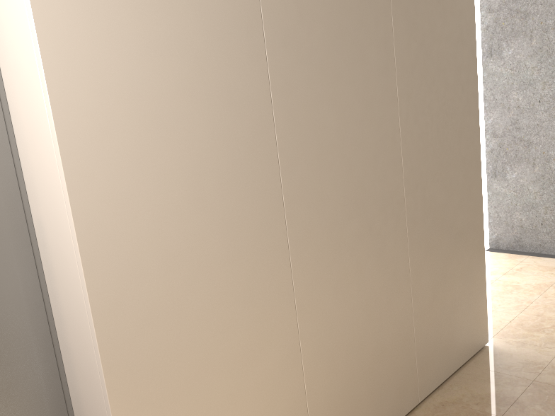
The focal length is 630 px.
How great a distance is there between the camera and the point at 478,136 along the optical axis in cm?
335

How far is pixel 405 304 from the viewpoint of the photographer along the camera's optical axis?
115 inches

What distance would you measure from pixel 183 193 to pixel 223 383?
0.66 meters

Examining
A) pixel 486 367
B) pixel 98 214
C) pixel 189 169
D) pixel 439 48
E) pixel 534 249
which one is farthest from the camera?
pixel 534 249

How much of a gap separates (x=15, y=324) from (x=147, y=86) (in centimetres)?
76

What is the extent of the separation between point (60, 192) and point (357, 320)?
141 centimetres

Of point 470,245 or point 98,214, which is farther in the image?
point 470,245

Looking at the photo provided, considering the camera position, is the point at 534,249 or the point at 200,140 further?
the point at 534,249

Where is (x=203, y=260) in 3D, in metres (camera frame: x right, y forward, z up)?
(-0.23, 2.00, -0.17)

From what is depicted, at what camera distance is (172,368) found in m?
1.93

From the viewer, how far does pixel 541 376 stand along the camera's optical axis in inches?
125

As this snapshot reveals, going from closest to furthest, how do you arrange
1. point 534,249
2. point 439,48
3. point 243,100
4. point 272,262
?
1. point 243,100
2. point 272,262
3. point 439,48
4. point 534,249

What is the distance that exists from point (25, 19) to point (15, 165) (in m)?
0.41

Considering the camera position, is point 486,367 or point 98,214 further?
point 486,367

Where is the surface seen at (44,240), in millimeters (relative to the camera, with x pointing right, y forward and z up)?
(-656, 1806, -94)

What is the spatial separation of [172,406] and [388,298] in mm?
1204

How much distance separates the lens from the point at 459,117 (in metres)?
3.19

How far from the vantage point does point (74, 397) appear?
6.28 ft

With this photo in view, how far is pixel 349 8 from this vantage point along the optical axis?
2.47m

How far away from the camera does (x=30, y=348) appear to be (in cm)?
182

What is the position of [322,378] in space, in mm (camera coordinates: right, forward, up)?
(179, 2477, -678)

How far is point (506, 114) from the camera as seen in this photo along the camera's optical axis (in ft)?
16.6

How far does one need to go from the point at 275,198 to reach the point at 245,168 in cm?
18
